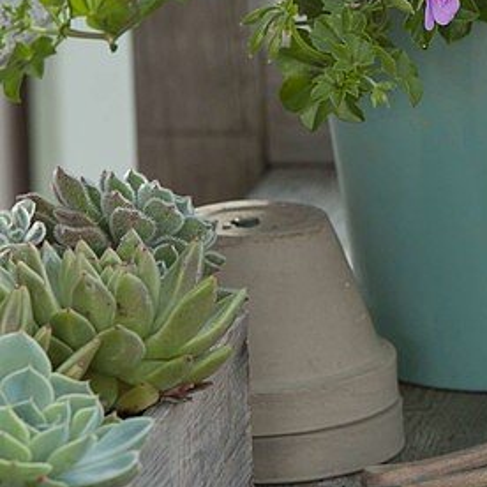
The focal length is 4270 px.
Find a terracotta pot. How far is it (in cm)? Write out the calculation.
Location: (307, 344)
Opposite edges: (265, 200), (344, 473)
Apparent span = sqrt((344 - 265)^2 + (473 - 200)^2) = 284 px
True span: about 12.3 cm
Distance from the camera = focal length * true span / apparent span = 4270 * 12.3 / 284 = 184.9 cm
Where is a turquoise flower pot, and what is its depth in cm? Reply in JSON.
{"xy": [477, 223], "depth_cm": 188.4}
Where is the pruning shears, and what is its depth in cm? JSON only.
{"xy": [473, 477], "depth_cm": 181.2}
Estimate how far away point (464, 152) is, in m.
1.872
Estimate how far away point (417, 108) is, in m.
1.873
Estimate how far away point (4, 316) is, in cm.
162.3
